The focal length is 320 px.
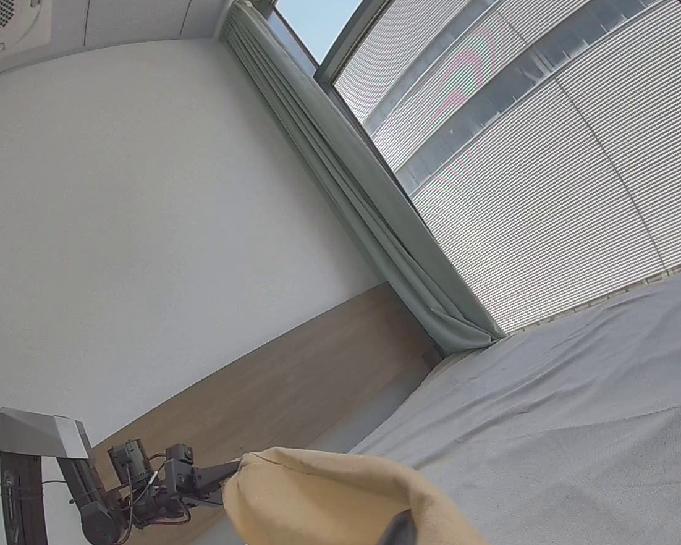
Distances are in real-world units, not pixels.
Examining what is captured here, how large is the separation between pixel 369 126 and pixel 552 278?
112.4cm

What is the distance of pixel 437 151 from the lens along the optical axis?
132.7 cm

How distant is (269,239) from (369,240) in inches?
17.19

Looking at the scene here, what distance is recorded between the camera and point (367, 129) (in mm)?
1600

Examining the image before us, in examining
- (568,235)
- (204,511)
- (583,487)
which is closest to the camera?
(583,487)

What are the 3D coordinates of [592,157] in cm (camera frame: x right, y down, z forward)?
(81.7, -44.3, 86.6)

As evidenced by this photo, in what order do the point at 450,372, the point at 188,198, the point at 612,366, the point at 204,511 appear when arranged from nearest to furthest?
the point at 612,366, the point at 204,511, the point at 450,372, the point at 188,198

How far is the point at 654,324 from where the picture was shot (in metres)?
0.495

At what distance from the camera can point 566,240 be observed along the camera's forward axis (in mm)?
994

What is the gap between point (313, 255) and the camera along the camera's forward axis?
4.880 ft

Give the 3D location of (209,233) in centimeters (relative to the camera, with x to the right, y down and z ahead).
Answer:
(-53.2, -16.9, 132.2)

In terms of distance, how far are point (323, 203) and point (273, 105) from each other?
25.36 inches

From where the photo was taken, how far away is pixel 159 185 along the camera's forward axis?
4.344 ft

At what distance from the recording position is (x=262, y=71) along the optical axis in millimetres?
1736

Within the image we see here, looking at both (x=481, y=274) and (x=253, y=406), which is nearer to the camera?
(x=253, y=406)

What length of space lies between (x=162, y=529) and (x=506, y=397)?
104.9 centimetres

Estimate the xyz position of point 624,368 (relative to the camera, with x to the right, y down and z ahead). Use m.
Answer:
(0.541, 0.164, 0.437)

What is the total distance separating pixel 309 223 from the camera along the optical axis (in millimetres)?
1561

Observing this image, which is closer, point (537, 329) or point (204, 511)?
point (204, 511)

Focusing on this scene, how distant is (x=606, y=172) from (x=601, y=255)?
0.298 meters

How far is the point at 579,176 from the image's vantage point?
91.5cm

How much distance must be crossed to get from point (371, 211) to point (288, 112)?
0.740 metres

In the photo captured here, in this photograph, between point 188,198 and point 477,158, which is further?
point 188,198
